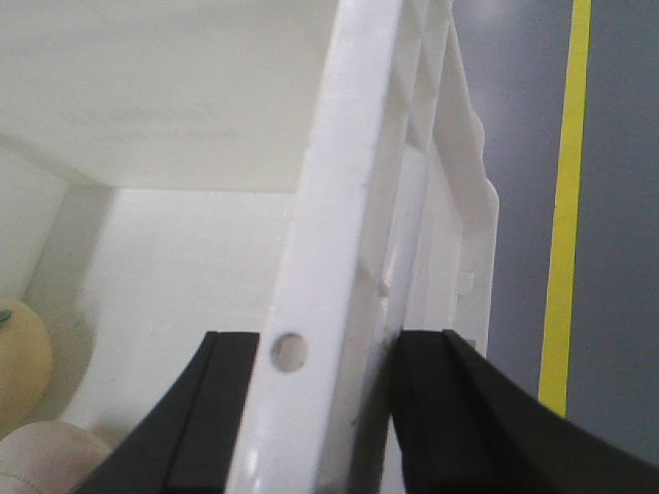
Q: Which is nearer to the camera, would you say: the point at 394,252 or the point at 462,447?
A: point at 462,447
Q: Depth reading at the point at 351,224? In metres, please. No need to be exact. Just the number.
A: 0.09
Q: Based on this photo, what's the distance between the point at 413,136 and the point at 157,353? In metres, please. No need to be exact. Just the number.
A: 0.27
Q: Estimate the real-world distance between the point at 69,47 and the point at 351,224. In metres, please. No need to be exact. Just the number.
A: 0.25
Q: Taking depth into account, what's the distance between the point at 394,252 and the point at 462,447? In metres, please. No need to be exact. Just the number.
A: 0.06
